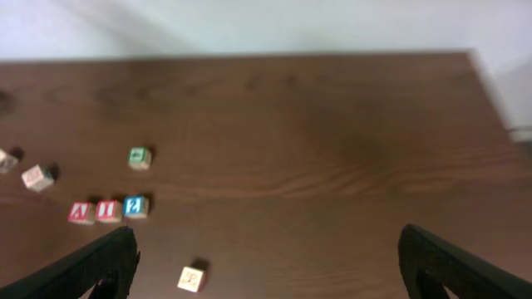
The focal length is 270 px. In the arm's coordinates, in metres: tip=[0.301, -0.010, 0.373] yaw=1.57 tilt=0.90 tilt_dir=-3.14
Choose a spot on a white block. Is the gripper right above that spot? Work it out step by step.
White block: at (193, 275)
Spot straight below the gripper: (265, 277)
Gap right in the image ~ -0.110 m
Gap up in the image ~ 0.001 m
Image right, in the arm's axes = (cos(yaw), sin(yaw)) = (cos(1.57), sin(1.57)) = (0.001, 1.000)
Image up, in the arm's axes = (-sin(yaw), cos(yaw)) = (-1.000, 0.001)
Move = gap right * image right + gap up * image up = -0.110 * (0.001, 1.000) + 0.001 * (-1.000, 0.001) = (-0.001, -0.110) m
New position = tip + move = (0.301, -0.010) + (-0.001, -0.110) = (0.300, -0.120) m
Length of the move = sqrt((-0.001)**2 + (-0.110)**2) = 0.110 m
Lined up (within 0.02 m)? 0.110 >= 0.02, so no
